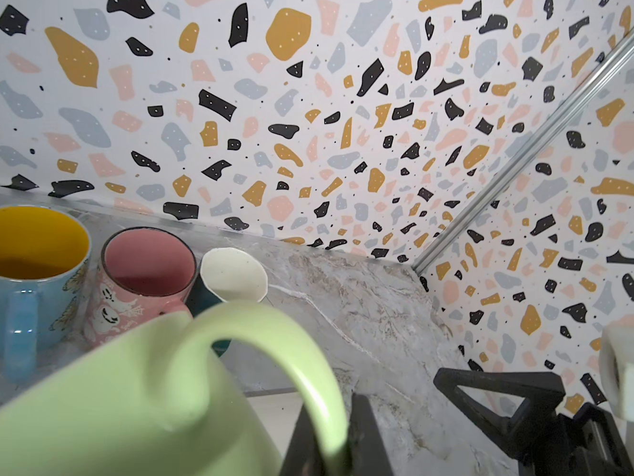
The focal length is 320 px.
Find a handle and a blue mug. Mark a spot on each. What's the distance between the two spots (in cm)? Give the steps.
Handle: at (21, 315), depth ≈ 25.0 cm
Blue mug: at (25, 245), depth ≈ 30.4 cm
Offset in the image plane ≈ 7.0 cm
Depth offset = 30.4 - 25.0 = 5.4 cm
Distance = √(offset in the image plane² + depth offset²) = √(7.0² + 5.4²) = 8.8 cm
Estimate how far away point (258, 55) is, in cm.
44.3
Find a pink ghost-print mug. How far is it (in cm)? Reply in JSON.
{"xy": [145, 273], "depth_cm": 36.7}
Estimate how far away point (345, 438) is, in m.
0.074
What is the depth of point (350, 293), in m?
0.684
